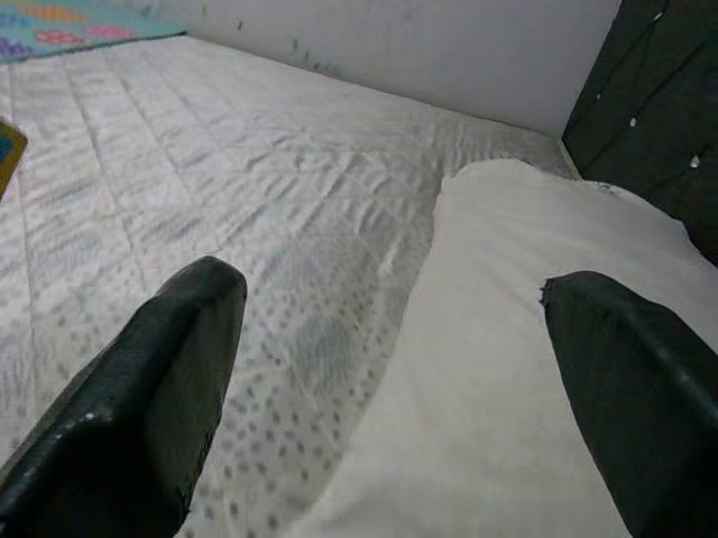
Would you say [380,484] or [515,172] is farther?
[515,172]

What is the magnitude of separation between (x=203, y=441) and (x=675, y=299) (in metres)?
0.382

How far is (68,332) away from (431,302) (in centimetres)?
31.9

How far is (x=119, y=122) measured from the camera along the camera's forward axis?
796 millimetres

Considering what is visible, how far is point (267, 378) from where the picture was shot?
0.411 m

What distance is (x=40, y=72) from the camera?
92.7 cm

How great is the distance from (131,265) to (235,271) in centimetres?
45.4

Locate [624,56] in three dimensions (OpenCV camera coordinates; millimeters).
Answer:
(600, -467, 1031)

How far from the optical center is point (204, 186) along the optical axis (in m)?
0.672

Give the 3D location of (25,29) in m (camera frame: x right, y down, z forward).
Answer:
(-0.814, -0.569, 1.120)

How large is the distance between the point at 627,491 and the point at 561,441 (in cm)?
20.0

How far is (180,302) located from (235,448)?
0.313 meters

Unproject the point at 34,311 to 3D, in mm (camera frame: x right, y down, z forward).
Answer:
(-296, 44, 415)

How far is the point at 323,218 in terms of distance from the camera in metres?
0.671

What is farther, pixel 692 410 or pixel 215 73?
pixel 215 73

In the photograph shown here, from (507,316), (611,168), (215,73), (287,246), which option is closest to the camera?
(507,316)

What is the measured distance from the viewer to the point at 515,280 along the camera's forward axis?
1.188ft

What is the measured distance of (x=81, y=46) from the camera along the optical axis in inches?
43.69

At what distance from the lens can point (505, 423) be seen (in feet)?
0.871

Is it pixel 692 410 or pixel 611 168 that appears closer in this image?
pixel 692 410

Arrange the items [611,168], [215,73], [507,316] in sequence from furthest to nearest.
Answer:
[215,73]
[611,168]
[507,316]

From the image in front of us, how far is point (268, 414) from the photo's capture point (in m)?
0.380

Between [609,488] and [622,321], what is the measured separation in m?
0.030
